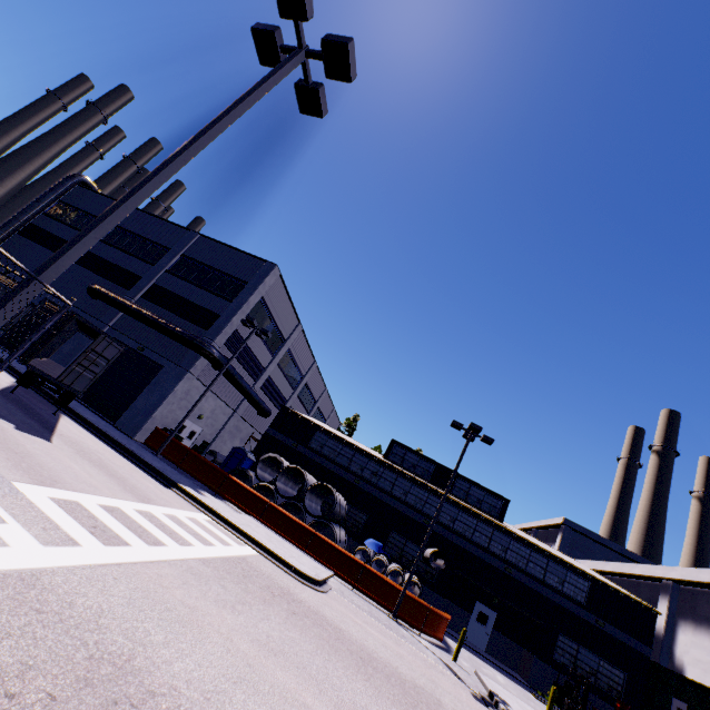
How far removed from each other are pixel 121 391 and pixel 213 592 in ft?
66.3

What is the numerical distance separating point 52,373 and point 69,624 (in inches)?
514

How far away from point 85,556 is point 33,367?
32.2 feet

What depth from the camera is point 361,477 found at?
93.2ft

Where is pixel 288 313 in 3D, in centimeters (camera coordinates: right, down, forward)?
(-593, -368, 3173)

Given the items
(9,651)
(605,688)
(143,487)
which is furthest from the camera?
(605,688)

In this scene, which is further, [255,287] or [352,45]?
[255,287]

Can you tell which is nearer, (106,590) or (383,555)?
(106,590)

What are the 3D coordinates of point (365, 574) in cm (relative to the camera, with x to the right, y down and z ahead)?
(51, 1097, 1772)

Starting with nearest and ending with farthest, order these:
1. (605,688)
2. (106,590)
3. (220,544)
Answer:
(106,590) → (220,544) → (605,688)

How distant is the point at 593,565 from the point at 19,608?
4170 centimetres

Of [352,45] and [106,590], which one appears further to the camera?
[352,45]

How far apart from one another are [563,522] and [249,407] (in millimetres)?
39471

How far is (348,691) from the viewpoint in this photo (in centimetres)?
717

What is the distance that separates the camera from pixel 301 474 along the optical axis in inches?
969

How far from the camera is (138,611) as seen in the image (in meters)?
5.51

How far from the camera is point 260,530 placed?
17.0 metres

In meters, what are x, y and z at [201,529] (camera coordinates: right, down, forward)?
(-5.25, 5.97, 12.18)

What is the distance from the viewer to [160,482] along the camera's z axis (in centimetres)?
1532

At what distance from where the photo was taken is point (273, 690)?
565cm

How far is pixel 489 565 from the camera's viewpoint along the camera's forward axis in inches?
981

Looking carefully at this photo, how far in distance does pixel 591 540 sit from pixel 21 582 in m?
54.0

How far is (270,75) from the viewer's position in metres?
7.05
